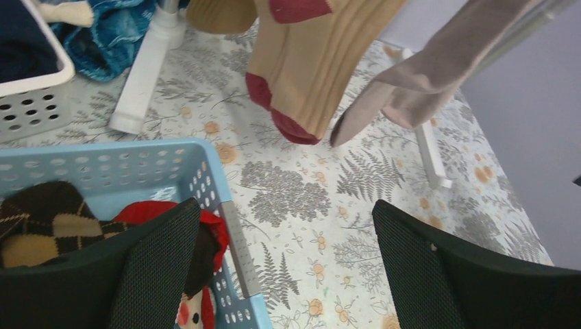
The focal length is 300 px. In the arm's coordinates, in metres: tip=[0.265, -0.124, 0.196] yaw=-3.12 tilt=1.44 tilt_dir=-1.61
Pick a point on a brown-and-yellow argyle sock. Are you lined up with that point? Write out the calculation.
Brown-and-yellow argyle sock: pixel (41, 219)
Where the gripper would land if it went straight down: (221, 262)
Offset right in the picture ≈ -0.144 m
Offset up in the picture ≈ 0.027 m
Picture right, in the arm's axes = (cos(yaw), sin(yaw)) = (cos(-3.12), sin(-3.12)) = (-1.000, -0.022)
Picture up, in the arm's axes = (-sin(yaw), cos(yaw)) = (0.022, -1.000)
Move = offset right * picture right + offset up * picture up = -0.144 * (-1.000, -0.022) + 0.027 * (0.022, -1.000) = (0.145, -0.024) m
Goal = tip + move = (0.265, -0.124) + (0.145, -0.024) = (0.410, -0.148) m
Length of the move = sqrt(0.145^2 + (-0.024)^2) = 0.147 m
Lined up (within 0.02 m)? 0.147 >= 0.02, so no
